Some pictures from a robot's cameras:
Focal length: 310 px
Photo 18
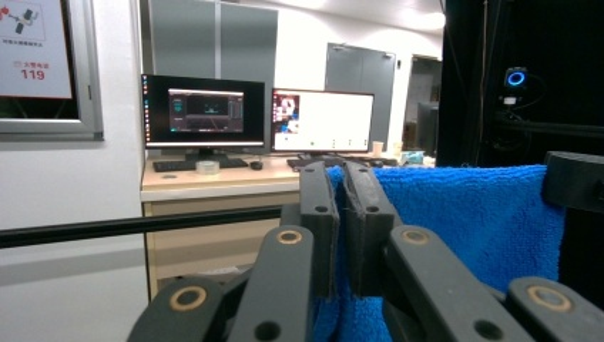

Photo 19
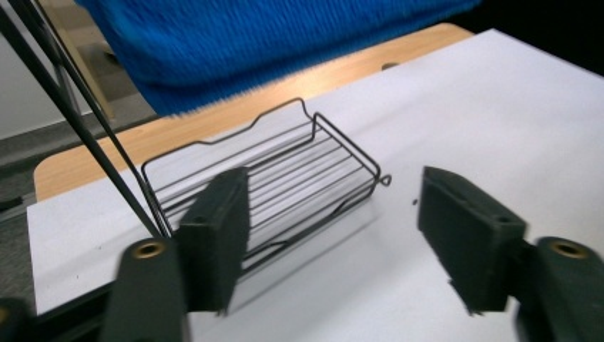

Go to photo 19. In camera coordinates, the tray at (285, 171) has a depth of 36.1 cm.
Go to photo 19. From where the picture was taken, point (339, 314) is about 25.8 cm away.
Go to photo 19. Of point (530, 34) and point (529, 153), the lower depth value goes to point (529, 153).
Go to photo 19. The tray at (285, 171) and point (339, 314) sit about 16.5 cm from each other.
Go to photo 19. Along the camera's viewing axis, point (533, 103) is 46.5 cm out.
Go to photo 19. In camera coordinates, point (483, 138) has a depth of 40.9 cm.
